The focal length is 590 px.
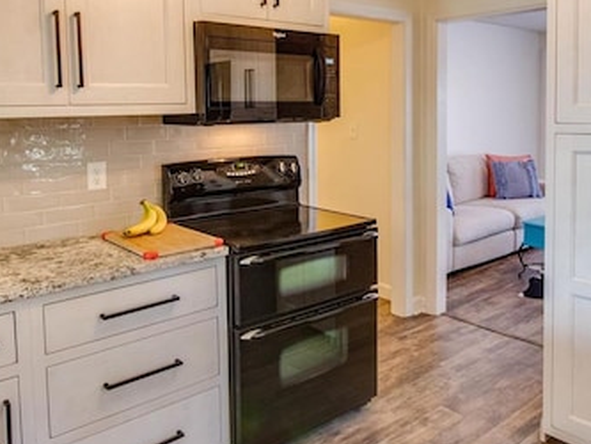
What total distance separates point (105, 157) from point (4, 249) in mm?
524

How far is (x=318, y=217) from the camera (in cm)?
275

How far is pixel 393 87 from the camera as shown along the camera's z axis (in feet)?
12.3

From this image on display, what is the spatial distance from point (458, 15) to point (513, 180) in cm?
270

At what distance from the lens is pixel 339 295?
2.59m

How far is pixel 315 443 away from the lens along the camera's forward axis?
8.57 feet

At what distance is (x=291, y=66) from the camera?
2577 mm

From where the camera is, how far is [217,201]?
279cm

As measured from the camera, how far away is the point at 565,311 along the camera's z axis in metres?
2.38

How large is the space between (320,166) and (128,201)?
2182 millimetres

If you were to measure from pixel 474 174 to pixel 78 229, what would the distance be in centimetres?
429

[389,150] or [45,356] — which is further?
[389,150]

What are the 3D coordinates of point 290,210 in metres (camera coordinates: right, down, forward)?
(-0.02, -0.06, 2.94)

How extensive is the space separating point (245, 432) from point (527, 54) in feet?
20.4

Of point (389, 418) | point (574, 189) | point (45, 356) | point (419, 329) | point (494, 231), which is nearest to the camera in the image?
point (45, 356)

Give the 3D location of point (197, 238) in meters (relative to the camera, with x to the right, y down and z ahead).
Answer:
(-0.37, 0.06, 2.31)

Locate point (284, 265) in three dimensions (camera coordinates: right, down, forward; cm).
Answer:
(-4, 17, 236)

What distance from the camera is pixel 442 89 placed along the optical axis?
12.3 feet

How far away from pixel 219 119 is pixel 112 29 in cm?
53

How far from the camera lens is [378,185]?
4.06m

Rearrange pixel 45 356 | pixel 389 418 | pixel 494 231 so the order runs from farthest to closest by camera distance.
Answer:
pixel 494 231
pixel 389 418
pixel 45 356

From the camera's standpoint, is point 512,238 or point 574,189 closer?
point 574,189

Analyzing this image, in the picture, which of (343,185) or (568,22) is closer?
(568,22)
